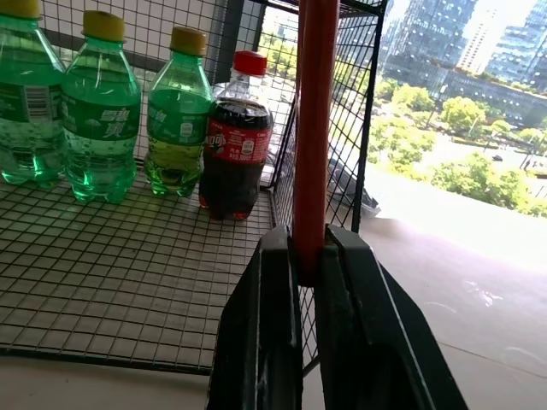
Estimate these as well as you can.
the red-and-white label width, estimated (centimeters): 3
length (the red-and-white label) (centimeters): 6
